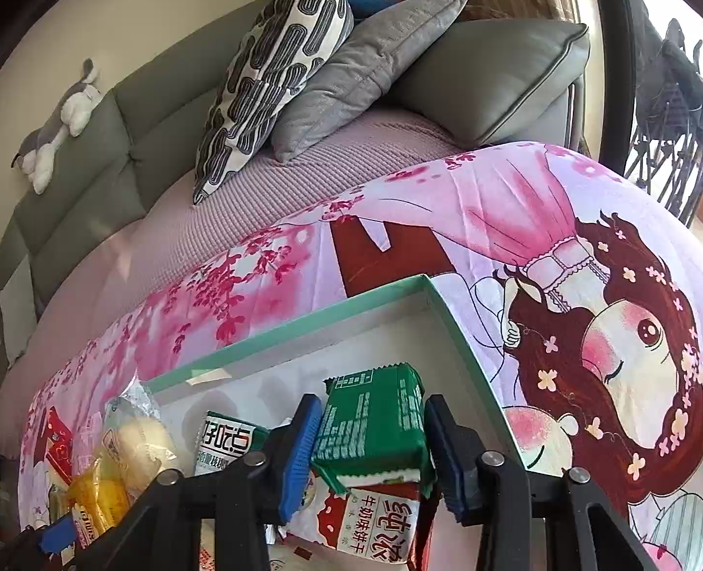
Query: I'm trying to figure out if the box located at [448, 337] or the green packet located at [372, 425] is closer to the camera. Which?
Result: green packet
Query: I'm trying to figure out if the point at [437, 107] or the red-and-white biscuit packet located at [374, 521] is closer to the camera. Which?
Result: red-and-white biscuit packet located at [374, 521]
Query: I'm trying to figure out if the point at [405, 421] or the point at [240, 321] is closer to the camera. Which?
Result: point at [405, 421]
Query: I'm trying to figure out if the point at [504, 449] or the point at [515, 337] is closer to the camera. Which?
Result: point at [504, 449]
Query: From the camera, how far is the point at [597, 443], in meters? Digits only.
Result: 0.096
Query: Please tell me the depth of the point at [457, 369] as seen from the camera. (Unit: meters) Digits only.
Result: 0.149
